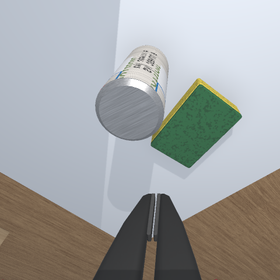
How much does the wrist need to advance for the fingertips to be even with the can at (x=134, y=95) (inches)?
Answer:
I'd say 2.8 in.
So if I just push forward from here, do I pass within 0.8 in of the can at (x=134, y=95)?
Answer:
no
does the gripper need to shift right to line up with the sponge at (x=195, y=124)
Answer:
yes
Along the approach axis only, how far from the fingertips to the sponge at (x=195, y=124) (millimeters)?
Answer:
Approx. 178 mm.
